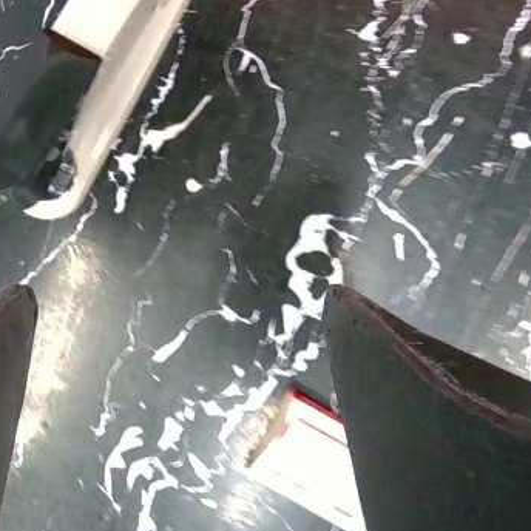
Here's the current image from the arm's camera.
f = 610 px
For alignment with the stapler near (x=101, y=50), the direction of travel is left.
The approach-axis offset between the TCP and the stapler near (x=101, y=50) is 106 millimeters.
